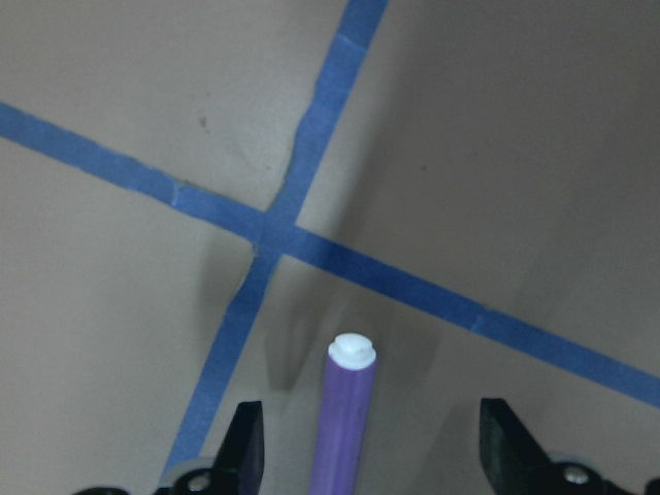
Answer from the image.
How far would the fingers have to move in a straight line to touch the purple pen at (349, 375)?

24 millimeters

